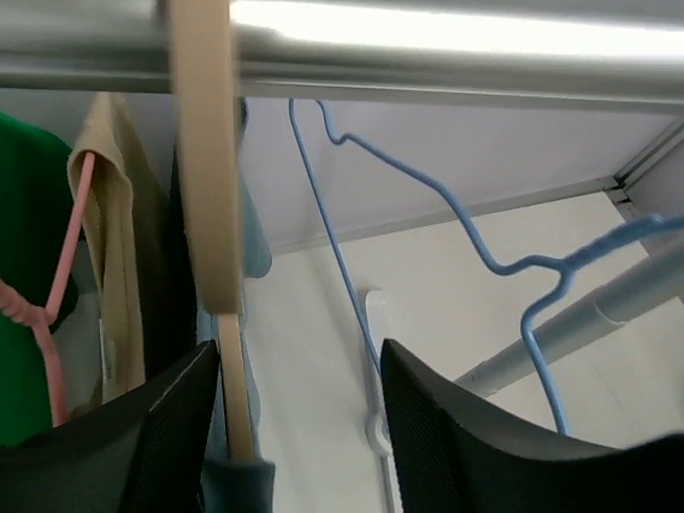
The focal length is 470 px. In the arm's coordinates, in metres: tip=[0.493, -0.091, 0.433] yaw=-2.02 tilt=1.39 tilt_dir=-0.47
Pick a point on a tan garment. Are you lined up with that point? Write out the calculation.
Tan garment: at (112, 241)
Going straight down, the gripper lands at: (246, 494)
Offset right in the picture ≈ -0.084 m
Offset up in the picture ≈ 0.080 m
Picture right, in the arm's axes = (cos(yaw), sin(yaw)) = (cos(-2.02), sin(-2.02)) = (-0.434, -0.901)
Picture up, in the arm's axes = (-sin(yaw), cos(yaw)) = (0.901, -0.434)
Move = offset right × picture right + offset up × picture up = -0.084 × (-0.434, -0.901) + 0.080 × (0.901, -0.434) = (0.109, 0.041) m
Goal = tip + move = (0.493, -0.091) + (0.109, 0.041) = (0.602, -0.050) m
Distance to move = √(0.109² + 0.041²) = 0.116 m
Lined up (within 0.02 m)? 0.116 ≥ 0.02, so no
